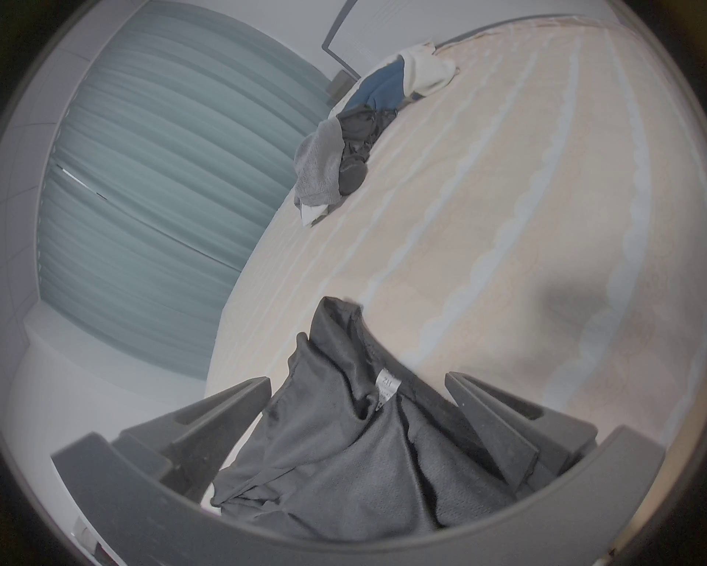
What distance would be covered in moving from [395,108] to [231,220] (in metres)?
1.401

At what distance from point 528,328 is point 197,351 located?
2443mm

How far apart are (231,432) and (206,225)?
167.2 cm

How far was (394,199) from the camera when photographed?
0.702 ft

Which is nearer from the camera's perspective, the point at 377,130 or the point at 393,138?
the point at 393,138

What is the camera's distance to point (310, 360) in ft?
0.564

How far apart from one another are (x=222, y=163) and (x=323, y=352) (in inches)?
62.20

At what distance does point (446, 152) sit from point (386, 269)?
0.505 feet

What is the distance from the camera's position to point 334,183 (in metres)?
0.297

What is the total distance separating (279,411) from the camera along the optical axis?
0.191 meters

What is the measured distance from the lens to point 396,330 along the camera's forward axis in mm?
142

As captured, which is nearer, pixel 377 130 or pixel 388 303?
pixel 388 303

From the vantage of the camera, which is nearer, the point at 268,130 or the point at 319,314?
the point at 319,314

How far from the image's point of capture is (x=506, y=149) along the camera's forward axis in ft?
0.393

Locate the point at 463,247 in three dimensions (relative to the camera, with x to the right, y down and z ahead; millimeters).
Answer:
(79, -26, 126)

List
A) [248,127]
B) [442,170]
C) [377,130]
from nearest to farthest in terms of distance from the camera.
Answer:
[442,170] < [377,130] < [248,127]

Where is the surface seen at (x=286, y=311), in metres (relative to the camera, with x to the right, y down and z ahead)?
(-0.114, 0.047, 0.312)

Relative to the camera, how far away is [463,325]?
10.5cm

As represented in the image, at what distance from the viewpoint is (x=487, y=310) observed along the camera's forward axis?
9.7 cm

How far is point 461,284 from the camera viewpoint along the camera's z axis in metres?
0.116

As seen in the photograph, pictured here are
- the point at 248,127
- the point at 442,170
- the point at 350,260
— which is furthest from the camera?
the point at 248,127

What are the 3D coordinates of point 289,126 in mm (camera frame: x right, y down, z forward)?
(-476, -1162, 1125)

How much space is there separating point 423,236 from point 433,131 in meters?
0.190
